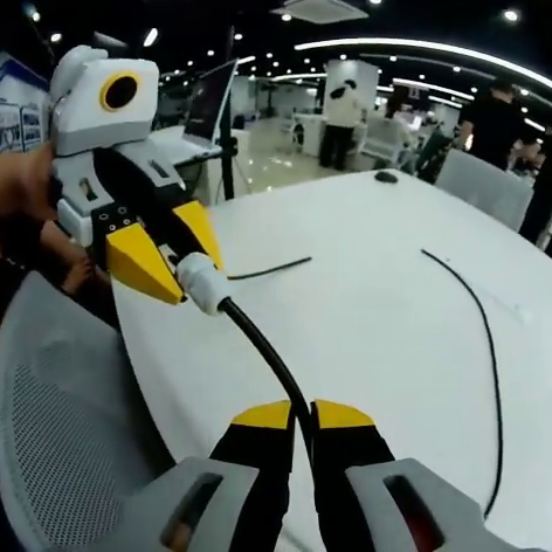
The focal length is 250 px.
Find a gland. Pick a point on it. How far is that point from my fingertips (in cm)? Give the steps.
Where the fingertips would meet: pixel (301, 395), depth ≈ 12.5 cm
Gland: pixel (202, 282), depth ≈ 10.7 cm
Forward = object depth - fingertip depth = 10.7 - 12.5 = -1.8 cm
Right of the fingertips ≈ -4.5 cm
Down from the fingertips ≈ -6.2 cm
Total distance = √(forward² + right² + down²) = √((-1.8)² + (-4.5)² + (-6.2)²) = 7.9 cm
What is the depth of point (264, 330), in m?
0.322
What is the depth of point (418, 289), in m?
0.402
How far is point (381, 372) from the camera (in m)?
0.280
